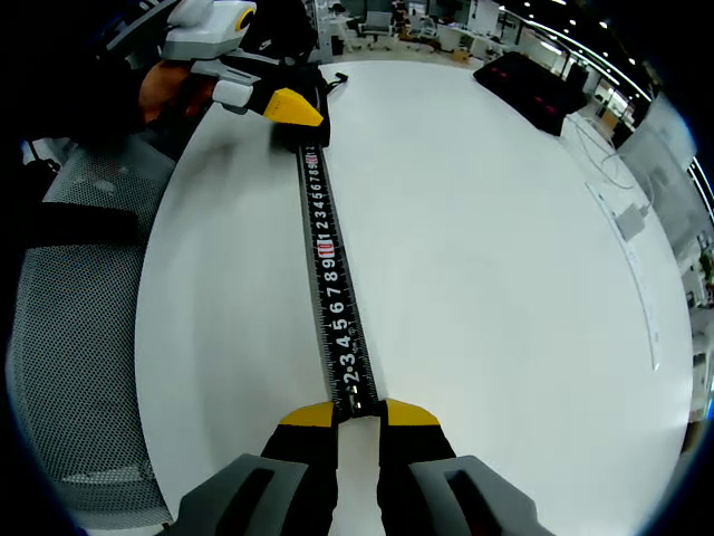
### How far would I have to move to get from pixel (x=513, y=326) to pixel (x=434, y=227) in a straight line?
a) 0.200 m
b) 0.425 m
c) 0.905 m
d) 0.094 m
d) 0.094 m

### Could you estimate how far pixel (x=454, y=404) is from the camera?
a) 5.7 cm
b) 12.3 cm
b) 12.3 cm

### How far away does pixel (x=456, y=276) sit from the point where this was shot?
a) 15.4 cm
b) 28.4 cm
a) 15.4 cm

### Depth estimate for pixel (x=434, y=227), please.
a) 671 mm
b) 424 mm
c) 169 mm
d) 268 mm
c) 169 mm

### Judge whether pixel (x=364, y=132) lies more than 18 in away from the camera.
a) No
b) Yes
a) No

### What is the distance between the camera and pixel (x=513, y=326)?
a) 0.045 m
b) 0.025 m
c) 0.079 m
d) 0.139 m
d) 0.139 m

